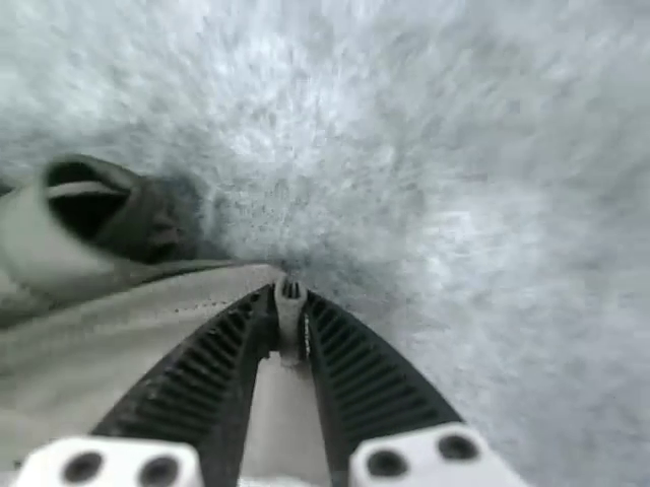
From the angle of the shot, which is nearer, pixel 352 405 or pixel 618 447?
pixel 352 405

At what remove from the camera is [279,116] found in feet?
0.450

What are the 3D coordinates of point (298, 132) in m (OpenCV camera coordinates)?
(-0.006, -0.032, 0.139)

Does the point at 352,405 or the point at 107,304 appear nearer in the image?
the point at 352,405

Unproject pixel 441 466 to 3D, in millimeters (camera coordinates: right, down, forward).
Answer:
(19, 36, 73)

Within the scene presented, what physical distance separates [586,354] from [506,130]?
9.2 cm

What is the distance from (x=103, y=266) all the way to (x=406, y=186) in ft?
0.301

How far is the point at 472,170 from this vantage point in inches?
5.55

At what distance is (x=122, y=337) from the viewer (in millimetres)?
138

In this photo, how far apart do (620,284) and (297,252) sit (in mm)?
108

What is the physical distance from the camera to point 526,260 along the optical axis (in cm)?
15.2

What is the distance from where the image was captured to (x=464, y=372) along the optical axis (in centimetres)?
17.6

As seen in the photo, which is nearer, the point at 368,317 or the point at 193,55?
the point at 193,55

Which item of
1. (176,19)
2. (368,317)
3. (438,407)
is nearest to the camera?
(438,407)

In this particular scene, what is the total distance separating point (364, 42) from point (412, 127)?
0.091 ft

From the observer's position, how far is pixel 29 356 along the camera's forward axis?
138 mm

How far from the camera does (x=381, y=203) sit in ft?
0.485

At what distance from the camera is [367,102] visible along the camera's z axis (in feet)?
0.440

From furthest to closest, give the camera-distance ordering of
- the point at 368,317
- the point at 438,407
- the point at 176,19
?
the point at 368,317, the point at 176,19, the point at 438,407

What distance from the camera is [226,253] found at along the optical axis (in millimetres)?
160

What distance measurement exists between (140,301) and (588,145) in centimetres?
13.8

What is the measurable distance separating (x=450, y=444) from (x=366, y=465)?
16 millimetres

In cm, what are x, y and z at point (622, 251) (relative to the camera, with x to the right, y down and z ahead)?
(9.7, 0.4, 14.8)
